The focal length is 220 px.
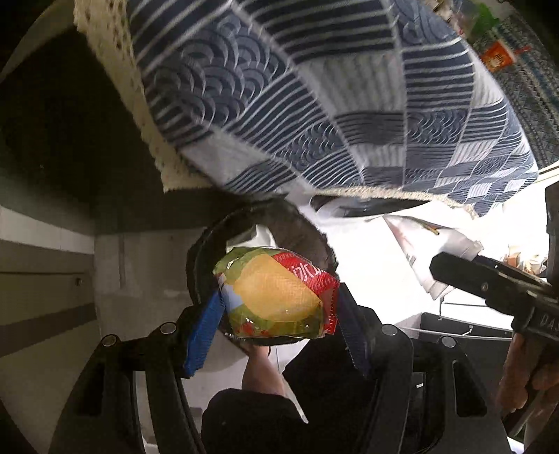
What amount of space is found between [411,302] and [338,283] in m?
1.274

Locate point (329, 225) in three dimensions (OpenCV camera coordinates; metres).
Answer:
(0.221, -0.038, 0.967)

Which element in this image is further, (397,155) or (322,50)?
(397,155)

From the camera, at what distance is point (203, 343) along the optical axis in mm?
76

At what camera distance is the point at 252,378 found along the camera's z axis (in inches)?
20.32

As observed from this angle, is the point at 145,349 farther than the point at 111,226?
No

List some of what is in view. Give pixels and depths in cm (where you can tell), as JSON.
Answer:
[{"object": "blue patterned tablecloth", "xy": [314, 105], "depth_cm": 16.2}, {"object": "black-lined trash bin", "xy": [300, 227], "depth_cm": 39.6}, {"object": "plastic packet", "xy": [426, 244]}, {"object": "crumpled snack bag", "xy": [273, 293], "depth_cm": 10.3}]

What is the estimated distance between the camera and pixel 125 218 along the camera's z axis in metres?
0.716

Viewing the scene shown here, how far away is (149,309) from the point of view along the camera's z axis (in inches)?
27.96

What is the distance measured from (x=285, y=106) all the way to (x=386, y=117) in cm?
9.8

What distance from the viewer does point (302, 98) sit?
0.150 meters

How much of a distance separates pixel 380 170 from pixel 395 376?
0.318m

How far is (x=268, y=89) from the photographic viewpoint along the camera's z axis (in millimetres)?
128

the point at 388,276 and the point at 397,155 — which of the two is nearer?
the point at 397,155

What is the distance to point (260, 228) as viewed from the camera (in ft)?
1.267

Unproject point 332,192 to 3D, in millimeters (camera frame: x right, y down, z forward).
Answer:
(88, -68, 354)

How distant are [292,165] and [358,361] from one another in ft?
0.749

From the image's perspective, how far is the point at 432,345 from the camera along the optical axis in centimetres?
6.2
